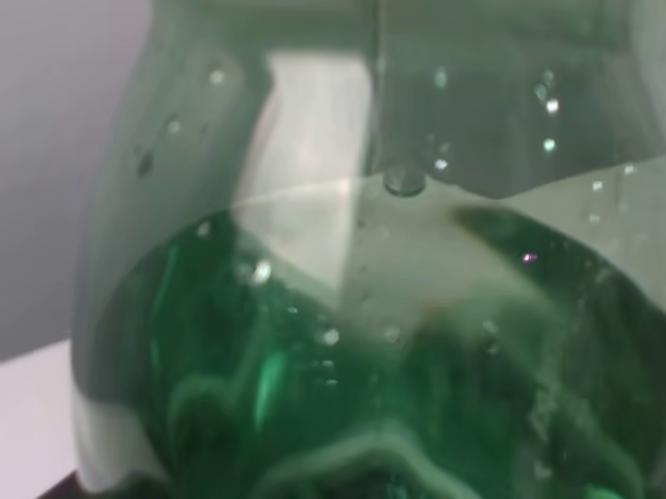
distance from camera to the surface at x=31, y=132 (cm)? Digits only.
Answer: 36.4
